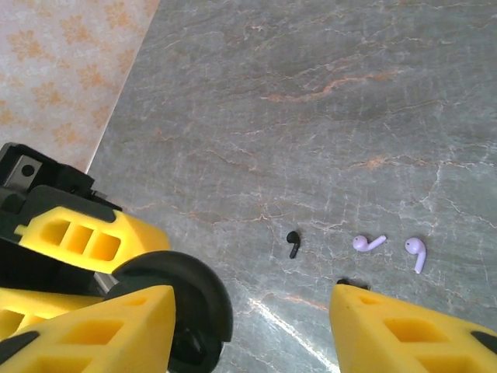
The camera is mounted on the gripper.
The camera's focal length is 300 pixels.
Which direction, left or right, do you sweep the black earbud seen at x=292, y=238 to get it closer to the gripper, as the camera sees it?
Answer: left
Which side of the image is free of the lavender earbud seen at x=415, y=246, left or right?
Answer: left
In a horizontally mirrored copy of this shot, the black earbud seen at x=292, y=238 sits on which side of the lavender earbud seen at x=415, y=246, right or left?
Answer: right
